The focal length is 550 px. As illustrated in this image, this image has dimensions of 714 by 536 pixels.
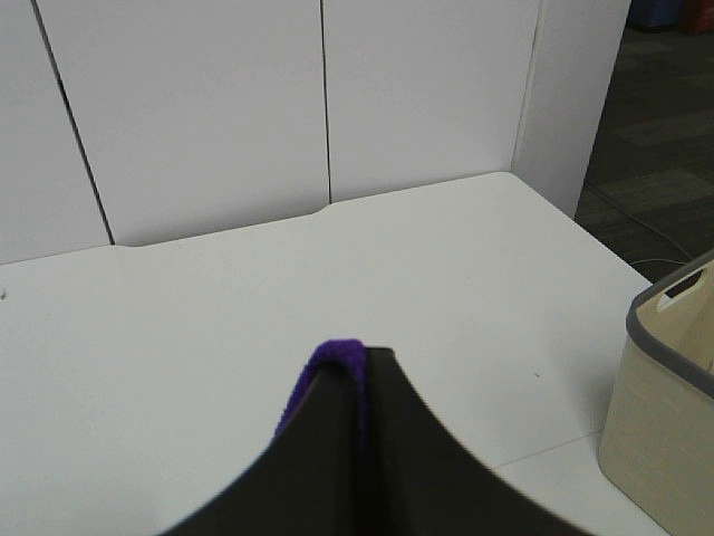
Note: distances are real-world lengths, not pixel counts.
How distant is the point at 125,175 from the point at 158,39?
0.681 feet

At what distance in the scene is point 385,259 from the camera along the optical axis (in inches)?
33.01

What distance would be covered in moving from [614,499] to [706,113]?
2.371 meters

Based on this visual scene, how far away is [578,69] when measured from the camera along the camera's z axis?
3.417 feet

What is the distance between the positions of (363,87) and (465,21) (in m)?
0.188

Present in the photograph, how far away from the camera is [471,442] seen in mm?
582

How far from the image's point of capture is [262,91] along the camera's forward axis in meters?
0.819

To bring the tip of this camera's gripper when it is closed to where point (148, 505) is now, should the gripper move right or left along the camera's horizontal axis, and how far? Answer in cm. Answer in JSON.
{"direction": "left", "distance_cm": 19.9}

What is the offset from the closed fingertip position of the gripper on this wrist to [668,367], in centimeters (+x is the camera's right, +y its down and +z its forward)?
(24.2, 6.4, 30.8)

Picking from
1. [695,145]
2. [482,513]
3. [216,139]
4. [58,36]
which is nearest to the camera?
[482,513]

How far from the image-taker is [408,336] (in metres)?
0.707

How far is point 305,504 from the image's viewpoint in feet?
0.213

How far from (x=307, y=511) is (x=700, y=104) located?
2.906 meters

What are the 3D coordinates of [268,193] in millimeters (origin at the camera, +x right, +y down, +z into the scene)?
(-145, -83, 918)

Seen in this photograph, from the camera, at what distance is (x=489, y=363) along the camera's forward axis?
0.668 meters

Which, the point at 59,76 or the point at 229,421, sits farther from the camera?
the point at 59,76

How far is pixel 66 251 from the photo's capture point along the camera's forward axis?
862mm

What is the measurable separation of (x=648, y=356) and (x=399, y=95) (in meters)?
0.579

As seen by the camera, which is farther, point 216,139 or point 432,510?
point 216,139

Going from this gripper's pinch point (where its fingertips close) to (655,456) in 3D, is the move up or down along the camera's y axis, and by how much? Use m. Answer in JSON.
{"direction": "down", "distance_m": 0.151}

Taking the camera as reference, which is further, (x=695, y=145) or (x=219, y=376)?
(x=695, y=145)

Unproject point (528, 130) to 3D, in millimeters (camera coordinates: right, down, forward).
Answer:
(329, -215, 1049)

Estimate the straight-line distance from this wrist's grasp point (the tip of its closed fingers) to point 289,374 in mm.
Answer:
561

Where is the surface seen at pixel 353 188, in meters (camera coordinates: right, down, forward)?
(-0.004, -0.097, 0.965)

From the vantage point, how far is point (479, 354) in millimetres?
680

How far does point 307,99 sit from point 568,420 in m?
0.570

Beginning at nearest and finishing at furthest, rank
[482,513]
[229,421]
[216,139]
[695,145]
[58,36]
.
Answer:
[482,513], [229,421], [58,36], [216,139], [695,145]
